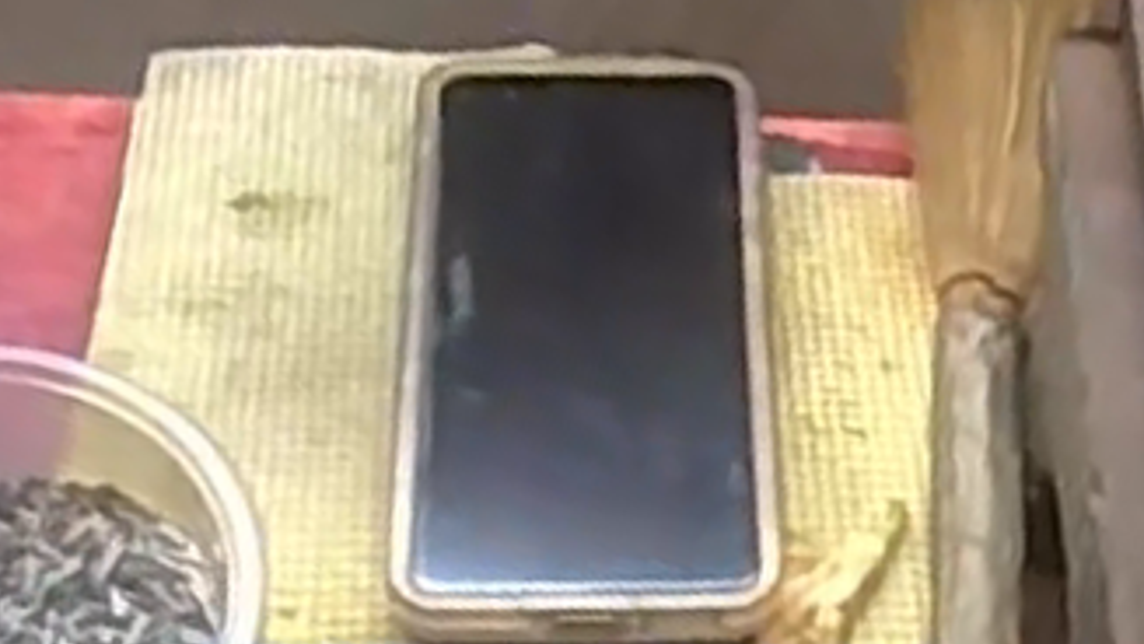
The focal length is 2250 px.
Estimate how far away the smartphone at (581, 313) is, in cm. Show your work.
Edges: (581, 58), (581, 643)
Actual span parallel to the image plane: about 12.3 cm
Span in the image = 643 - 58 = 585 px
Distance from the camera = focal length * actual span / span in the image = 2250 * 12.3 / 585 = 47.3 cm
